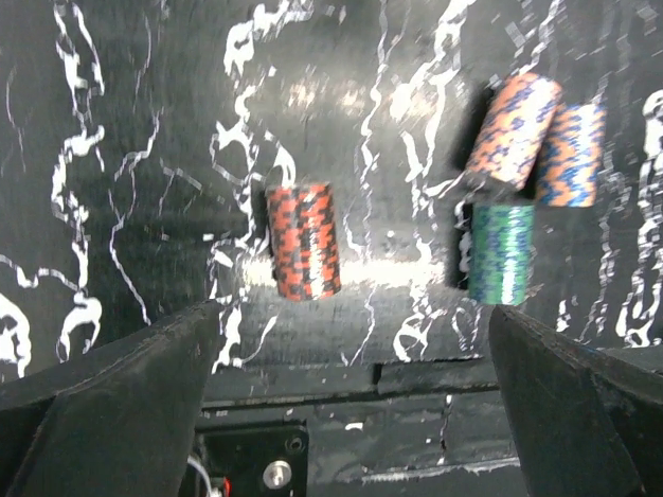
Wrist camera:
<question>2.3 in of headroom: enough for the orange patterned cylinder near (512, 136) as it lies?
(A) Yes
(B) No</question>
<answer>(A) Yes</answer>
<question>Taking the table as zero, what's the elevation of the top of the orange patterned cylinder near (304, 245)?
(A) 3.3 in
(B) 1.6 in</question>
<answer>(B) 1.6 in</answer>
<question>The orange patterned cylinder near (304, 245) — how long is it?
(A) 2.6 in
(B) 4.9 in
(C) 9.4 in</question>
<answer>(A) 2.6 in</answer>
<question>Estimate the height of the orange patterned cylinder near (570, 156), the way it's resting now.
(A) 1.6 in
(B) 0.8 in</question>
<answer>(A) 1.6 in</answer>
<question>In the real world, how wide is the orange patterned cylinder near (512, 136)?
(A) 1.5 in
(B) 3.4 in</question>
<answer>(A) 1.5 in</answer>
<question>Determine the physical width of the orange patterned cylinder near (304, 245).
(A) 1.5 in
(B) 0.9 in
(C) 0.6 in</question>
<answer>(A) 1.5 in</answer>
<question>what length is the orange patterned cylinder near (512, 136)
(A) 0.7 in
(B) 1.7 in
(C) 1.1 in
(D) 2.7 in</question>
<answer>(D) 2.7 in</answer>
